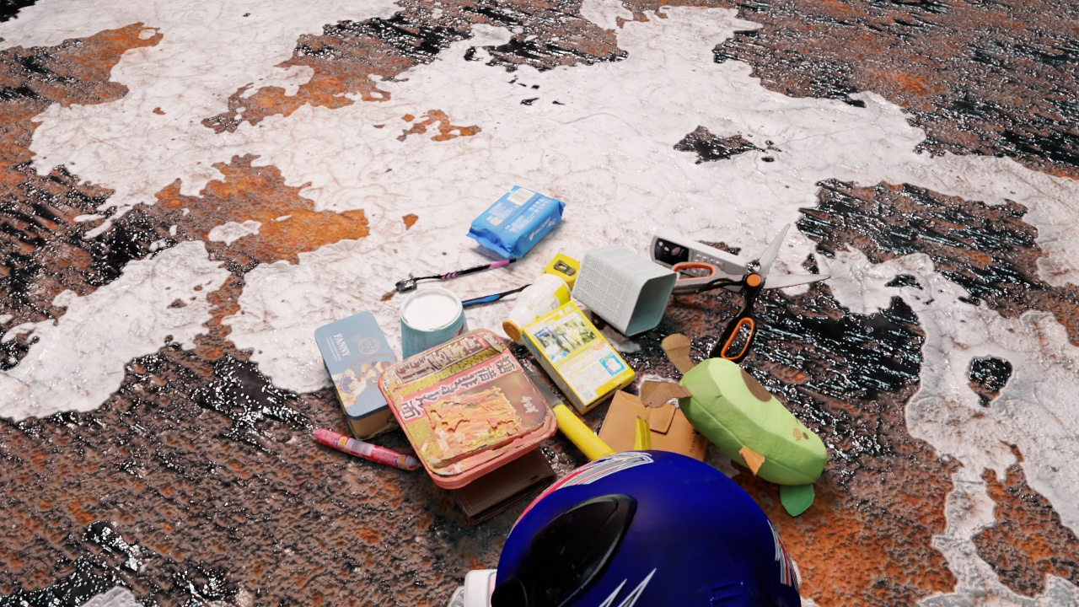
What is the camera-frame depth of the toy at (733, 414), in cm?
91.6
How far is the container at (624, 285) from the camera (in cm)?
108.7
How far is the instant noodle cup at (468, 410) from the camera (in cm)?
92.1
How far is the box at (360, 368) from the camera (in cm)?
102.0
